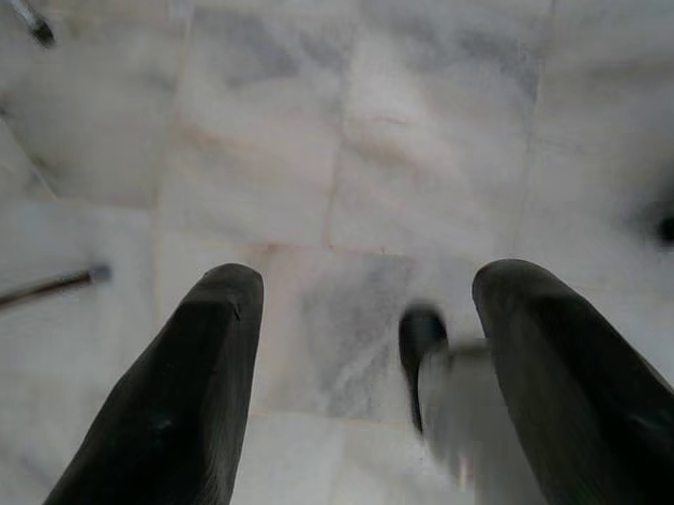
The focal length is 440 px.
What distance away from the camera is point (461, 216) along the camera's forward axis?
2.067ft

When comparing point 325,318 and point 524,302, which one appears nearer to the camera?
point 524,302

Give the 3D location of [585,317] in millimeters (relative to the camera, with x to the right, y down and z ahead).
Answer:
(40, 10, 69)

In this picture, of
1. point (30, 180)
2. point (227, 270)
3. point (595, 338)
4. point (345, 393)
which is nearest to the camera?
point (595, 338)

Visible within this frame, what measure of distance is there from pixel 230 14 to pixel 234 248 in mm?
367

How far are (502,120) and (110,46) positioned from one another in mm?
640

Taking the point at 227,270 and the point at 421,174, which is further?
the point at 421,174

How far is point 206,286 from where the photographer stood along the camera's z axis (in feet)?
0.27

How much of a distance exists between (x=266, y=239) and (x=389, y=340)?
234 millimetres

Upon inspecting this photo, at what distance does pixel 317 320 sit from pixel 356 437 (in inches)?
6.95

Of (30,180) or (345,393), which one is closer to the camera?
(345,393)

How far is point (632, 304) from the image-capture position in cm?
60.3

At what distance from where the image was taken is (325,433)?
0.63 metres

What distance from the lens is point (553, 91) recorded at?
2.055 feet

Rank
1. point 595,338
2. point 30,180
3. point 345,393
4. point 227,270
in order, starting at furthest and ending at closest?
point 30,180 → point 345,393 → point 227,270 → point 595,338

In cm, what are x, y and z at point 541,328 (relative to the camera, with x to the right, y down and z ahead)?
(3.4, 1.3, 7.2)

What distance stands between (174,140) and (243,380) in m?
0.68

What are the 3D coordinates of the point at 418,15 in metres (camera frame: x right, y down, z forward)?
(0.122, -0.356, 0.650)

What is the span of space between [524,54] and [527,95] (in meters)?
0.06

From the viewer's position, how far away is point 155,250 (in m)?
0.67

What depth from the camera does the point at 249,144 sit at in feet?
2.17

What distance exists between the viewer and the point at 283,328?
644mm

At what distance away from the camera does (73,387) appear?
68.0 centimetres
